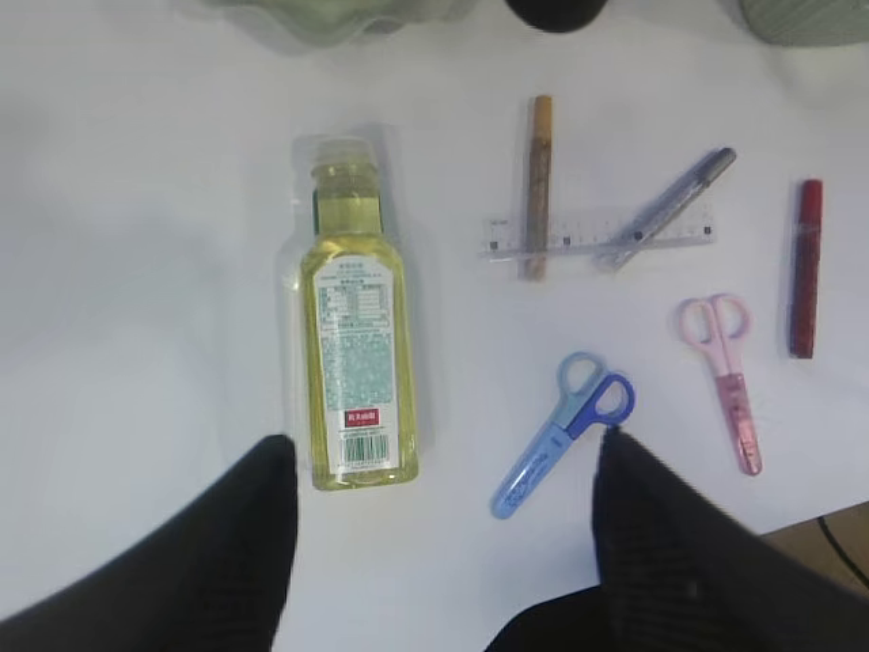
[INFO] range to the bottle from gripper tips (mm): 246
